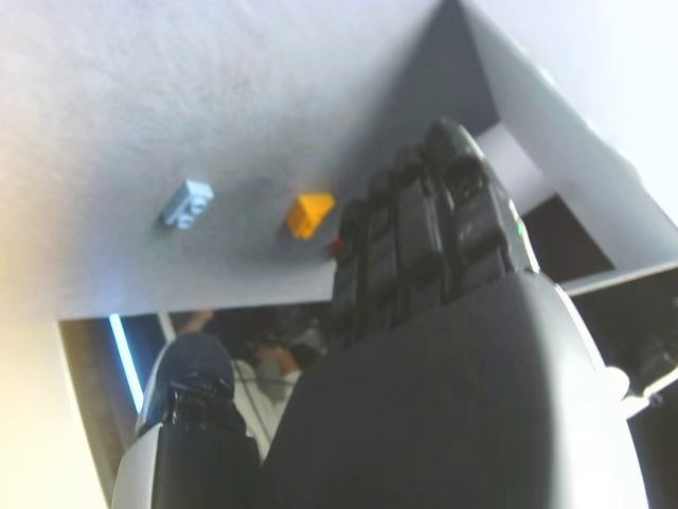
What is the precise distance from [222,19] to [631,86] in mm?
164

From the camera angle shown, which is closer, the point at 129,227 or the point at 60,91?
the point at 60,91

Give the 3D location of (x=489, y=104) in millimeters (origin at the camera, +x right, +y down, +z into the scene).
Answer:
(105, -138, 289)

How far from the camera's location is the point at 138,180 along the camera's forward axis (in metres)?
0.19

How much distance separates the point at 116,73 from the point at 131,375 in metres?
0.48

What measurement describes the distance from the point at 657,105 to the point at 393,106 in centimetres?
14.8

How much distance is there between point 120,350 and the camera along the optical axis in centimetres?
50.2

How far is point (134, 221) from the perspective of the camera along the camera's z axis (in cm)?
21.7

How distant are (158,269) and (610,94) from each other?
0.999 ft

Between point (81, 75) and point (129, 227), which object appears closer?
point (81, 75)

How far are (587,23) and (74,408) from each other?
590 mm

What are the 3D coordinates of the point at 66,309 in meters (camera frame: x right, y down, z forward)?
(-0.227, 0.029, 0.264)

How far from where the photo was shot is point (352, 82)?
0.20 meters

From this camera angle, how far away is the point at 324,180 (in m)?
0.28

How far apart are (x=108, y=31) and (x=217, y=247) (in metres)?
0.18

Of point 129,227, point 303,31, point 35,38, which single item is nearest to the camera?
point 35,38

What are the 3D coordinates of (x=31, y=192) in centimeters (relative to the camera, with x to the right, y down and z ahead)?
(-16.1, -3.8, 16.6)

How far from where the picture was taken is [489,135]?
339mm

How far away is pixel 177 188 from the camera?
21.1 centimetres

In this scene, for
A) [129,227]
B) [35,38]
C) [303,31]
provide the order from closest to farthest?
1. [35,38]
2. [303,31]
3. [129,227]

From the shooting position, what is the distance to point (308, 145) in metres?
0.23

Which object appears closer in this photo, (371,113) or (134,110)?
(134,110)

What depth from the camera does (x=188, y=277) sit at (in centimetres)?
30.8
